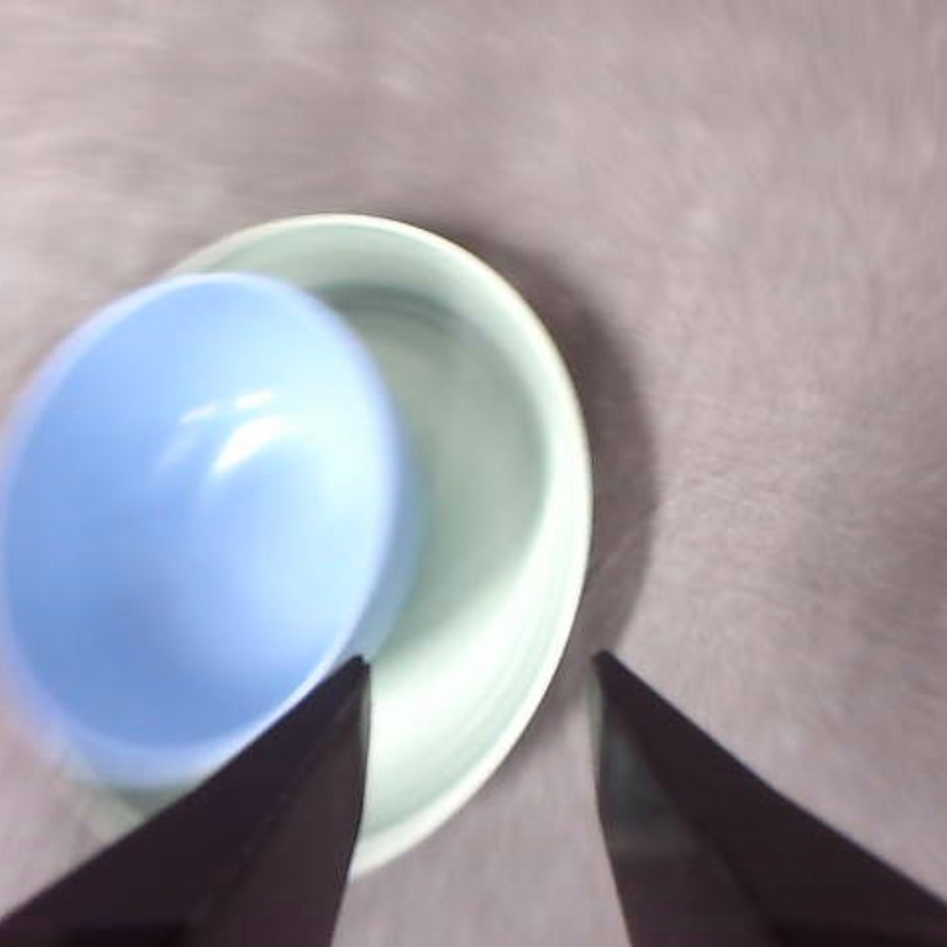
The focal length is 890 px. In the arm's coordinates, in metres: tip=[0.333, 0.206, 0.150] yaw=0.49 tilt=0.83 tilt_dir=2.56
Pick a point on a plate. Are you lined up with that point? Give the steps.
Plate: pixel (509, 476)
Where the gripper would land if lowered vertically: (700, 732)
Gap right in the picture ≈ -0.046 m
Gap up in the picture ≈ 0.070 m
Picture right, in the arm's axes = (cos(yaw), sin(yaw)) = (cos(0.49), sin(0.49)) = (0.882, 0.471)
Picture up, in the arm's axes = (-sin(yaw), cos(yaw)) = (-0.471, 0.882)
Move = gap right · picture right + gap up · picture up = -0.046 · (0.882, 0.471) + 0.070 · (-0.471, 0.882) = (-0.074, 0.040) m
New position = tip + move = (0.333, 0.206) + (-0.074, 0.040) = (0.259, 0.246) m
Distance to move = √((-0.074)² + 0.040²) = 0.084 m
Lined up (within 0.02 m)? 0.084 ≥ 0.02, so no
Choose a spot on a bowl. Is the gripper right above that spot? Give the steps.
Bowl: pixel (184, 513)
Where the gripper would land if lowered vertically: (700, 732)
Gap right in the picture ≈ -0.156 m
Gap up in the picture ≈ 0.069 m
Picture right, in the arm's axes = (cos(yaw), sin(yaw)) = (cos(0.49), sin(0.49)) = (0.882, 0.471)
Picture up, in the arm's axes = (-sin(yaw), cos(yaw)) = (-0.471, 0.882)
Move = gap right · picture right + gap up · picture up = -0.156 · (0.882, 0.471) + 0.069 · (-0.471, 0.882) = (-0.170, -0.013) m
New position = tip + move = (0.333, 0.206) + (-0.170, -0.013) = (0.163, 0.193) m
Distance to move = √((-0.170)² + (-0.013)²) = 0.170 m
Lined up (within 0.02 m)? 0.170 ≥ 0.02, so no
